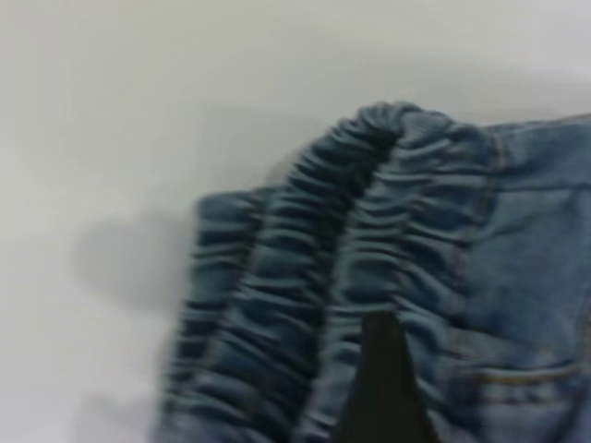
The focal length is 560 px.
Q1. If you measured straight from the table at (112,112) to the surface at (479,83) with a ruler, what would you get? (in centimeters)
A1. Approx. 14.4 centimeters

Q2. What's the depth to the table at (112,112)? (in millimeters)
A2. Approx. 203 millimeters

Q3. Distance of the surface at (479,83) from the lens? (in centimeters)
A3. Approx. 23.2 centimeters

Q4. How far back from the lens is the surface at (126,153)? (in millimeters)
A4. Approx. 202 millimeters

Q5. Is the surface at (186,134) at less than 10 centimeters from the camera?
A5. No

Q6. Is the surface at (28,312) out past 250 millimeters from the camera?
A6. No

